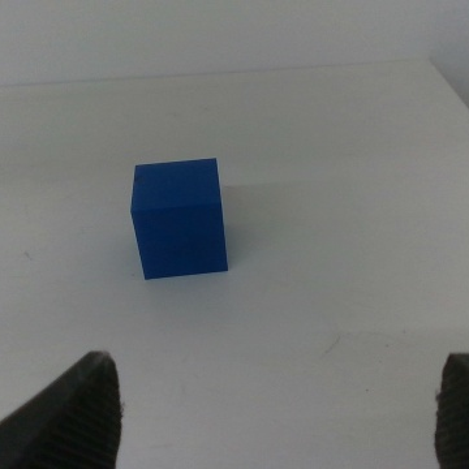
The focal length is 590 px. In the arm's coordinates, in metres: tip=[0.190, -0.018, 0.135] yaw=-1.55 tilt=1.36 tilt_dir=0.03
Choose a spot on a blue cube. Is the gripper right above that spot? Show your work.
Blue cube: at (179, 218)
Spot straight below the gripper: below the picture
Offset right in the picture ≈ -0.048 m
Offset up in the picture ≈ 0.200 m
Picture right, in the arm's axes = (cos(yaw), sin(yaw)) = (cos(-1.55), sin(-1.55)) = (0.021, -1.000)
Picture up, in the arm's axes = (-sin(yaw), cos(yaw)) = (1.000, 0.021)
Move = offset right × picture right + offset up × picture up = -0.048 × (0.021, -1.000) + 0.200 × (1.000, 0.021) = (0.199, 0.052) m
New position = tip + move = (0.190, -0.018) + (0.199, 0.052) = (0.389, 0.034) m
Distance to move = √(0.199² + 0.052²) = 0.206 m
Lined up (within 0.02 m)? 0.206 ≥ 0.02, so no
